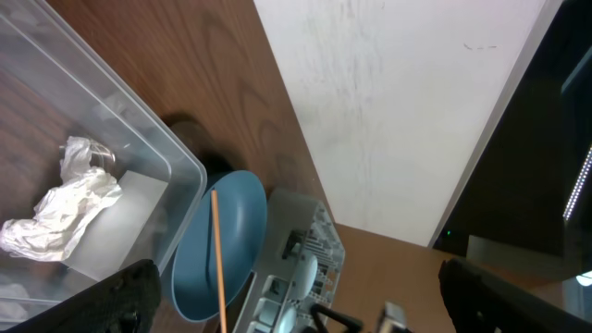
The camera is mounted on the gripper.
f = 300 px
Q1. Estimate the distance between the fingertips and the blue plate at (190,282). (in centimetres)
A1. 36.9 centimetres

